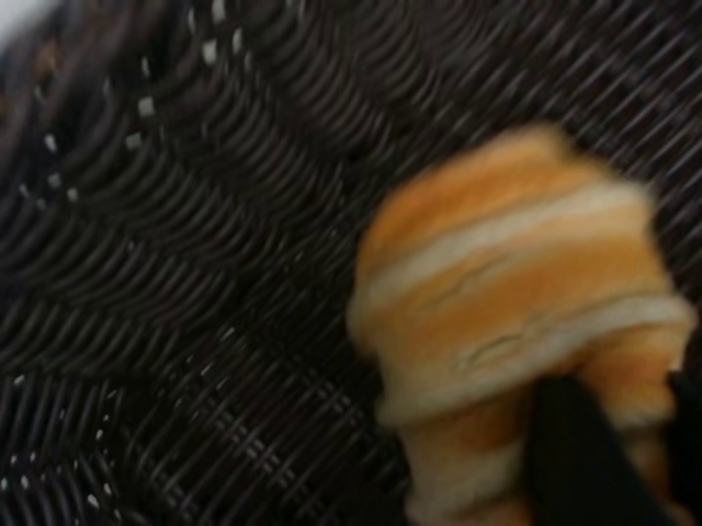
viewer distance to the point at (306,100) - 23.8 centimetres
the point at (9,129) z-depth - 21.7 centimetres
the point at (172,225) / the point at (149,140) distance - 2.9 centimetres
